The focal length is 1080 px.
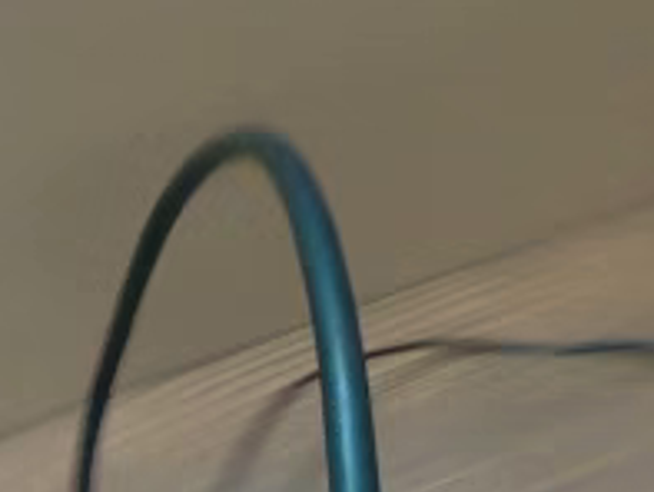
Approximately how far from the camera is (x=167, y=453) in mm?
679

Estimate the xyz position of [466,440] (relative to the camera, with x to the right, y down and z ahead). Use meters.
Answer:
(0.086, 0.118, 0.659)

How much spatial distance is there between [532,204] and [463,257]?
0.060 meters

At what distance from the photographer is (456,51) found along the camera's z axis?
605 millimetres

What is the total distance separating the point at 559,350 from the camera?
0.692 metres

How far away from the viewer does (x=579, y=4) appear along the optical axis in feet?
2.009

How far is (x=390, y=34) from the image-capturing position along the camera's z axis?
0.579 metres

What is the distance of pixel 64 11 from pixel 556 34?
0.282 metres

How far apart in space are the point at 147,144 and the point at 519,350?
0.911 ft

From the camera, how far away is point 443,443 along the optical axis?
0.659 meters

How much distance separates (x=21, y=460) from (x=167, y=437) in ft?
0.302

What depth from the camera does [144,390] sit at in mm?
710

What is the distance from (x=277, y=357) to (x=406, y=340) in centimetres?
8.6

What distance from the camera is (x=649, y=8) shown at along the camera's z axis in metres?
0.632

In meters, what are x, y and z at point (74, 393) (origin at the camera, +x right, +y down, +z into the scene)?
(-0.157, 0.092, 0.691)

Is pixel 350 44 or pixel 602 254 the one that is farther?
pixel 602 254

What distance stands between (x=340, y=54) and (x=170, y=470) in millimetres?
276

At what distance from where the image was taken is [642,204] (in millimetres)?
764

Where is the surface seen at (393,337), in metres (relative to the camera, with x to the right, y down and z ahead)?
(0.045, 0.059, 0.713)
